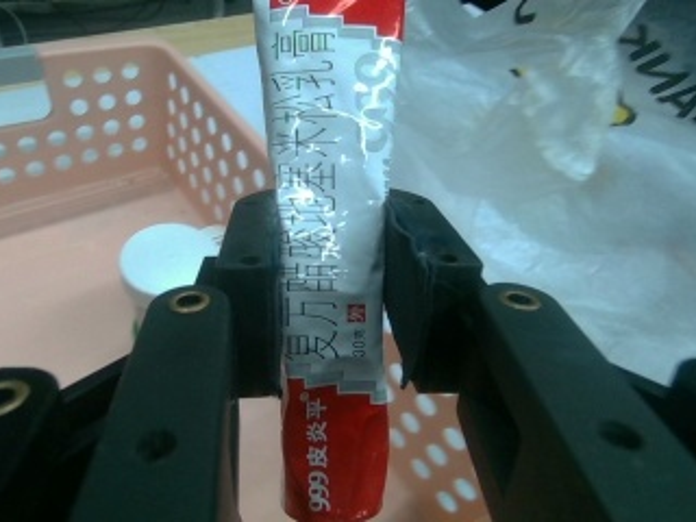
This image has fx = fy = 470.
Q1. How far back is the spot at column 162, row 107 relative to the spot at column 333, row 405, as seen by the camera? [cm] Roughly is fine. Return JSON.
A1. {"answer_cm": 18}

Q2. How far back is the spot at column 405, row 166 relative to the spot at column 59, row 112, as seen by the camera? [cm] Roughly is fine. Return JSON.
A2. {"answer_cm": 12}

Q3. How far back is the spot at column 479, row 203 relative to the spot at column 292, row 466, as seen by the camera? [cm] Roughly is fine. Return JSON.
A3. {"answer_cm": 26}

